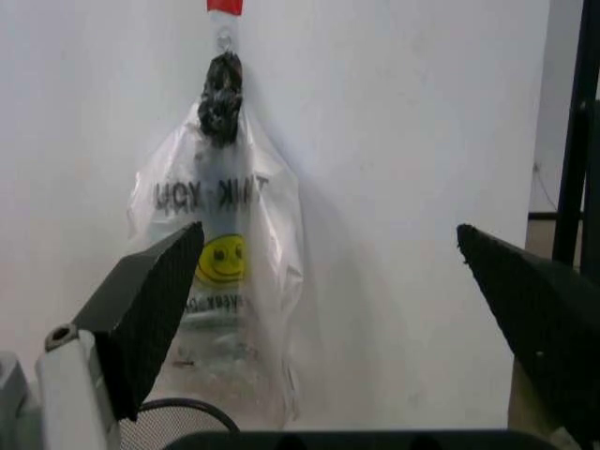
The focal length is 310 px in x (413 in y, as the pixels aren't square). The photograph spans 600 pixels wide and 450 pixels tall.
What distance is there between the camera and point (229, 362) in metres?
0.502

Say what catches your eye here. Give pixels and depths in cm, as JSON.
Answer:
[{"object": "bag", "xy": [220, 272], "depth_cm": 49.8}]

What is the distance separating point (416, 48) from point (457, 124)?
0.111 metres

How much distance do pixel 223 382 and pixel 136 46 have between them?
0.445m

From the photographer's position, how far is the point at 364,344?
1.756ft

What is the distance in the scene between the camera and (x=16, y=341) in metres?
0.602

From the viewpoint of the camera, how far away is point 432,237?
1.671ft

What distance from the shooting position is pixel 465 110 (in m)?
0.482

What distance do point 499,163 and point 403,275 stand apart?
20.5cm

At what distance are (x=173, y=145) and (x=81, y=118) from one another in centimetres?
18.8

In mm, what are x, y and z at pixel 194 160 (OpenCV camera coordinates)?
(-161, -79, 483)

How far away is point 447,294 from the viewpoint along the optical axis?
52.0 cm

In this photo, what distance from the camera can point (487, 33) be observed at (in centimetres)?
46.5

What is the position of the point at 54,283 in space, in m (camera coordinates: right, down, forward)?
(-0.462, 0.080, 0.577)

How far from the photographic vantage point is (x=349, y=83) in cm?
48.7
